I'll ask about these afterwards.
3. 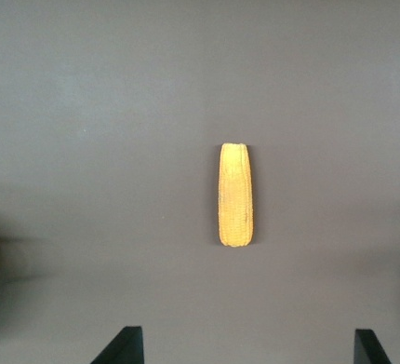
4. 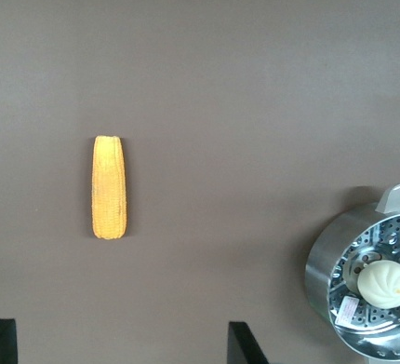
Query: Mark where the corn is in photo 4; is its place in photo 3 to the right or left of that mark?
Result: right
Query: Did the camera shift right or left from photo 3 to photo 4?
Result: right
